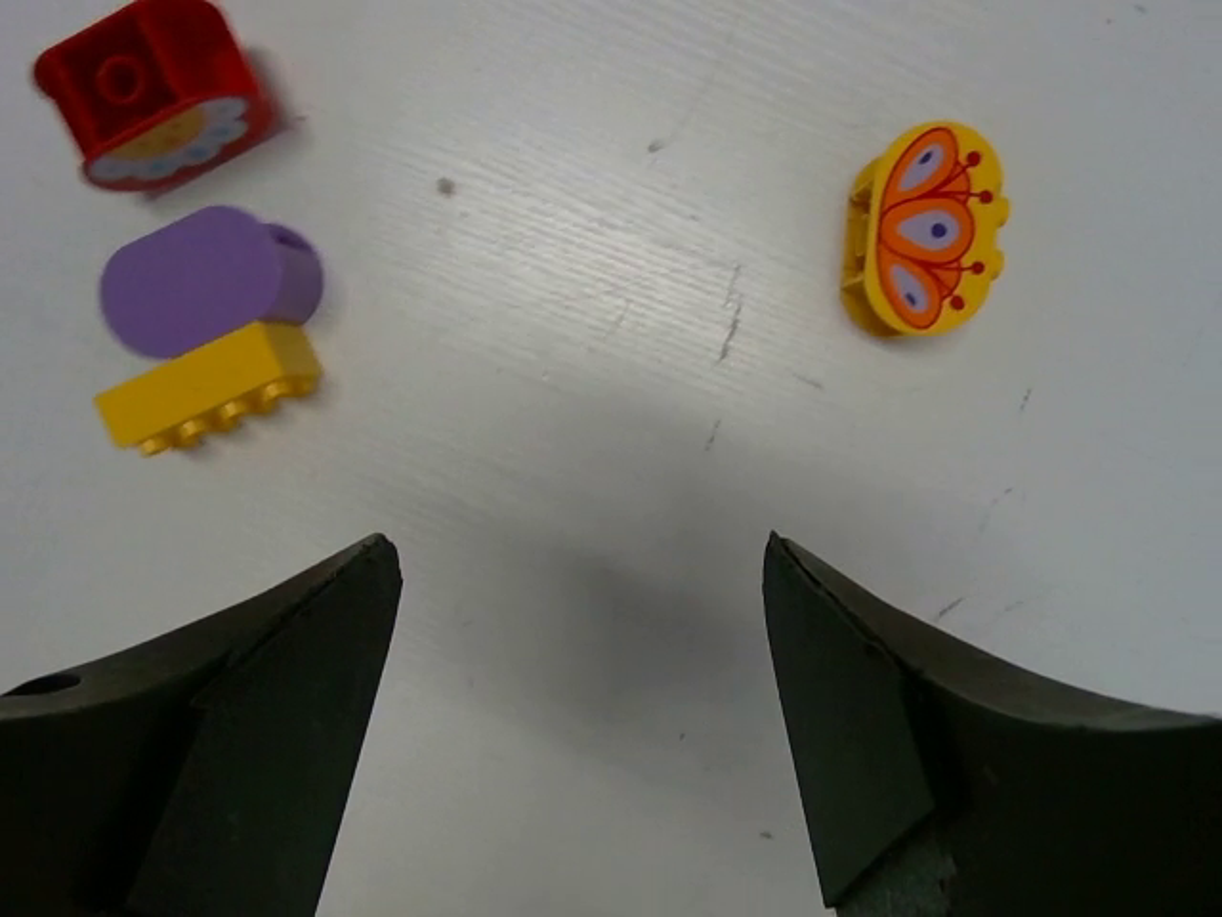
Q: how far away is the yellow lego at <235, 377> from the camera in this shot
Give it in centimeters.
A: 24.1cm.
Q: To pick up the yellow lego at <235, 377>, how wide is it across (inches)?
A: 1.1in.
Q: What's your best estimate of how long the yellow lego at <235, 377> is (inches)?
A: 2.8in.
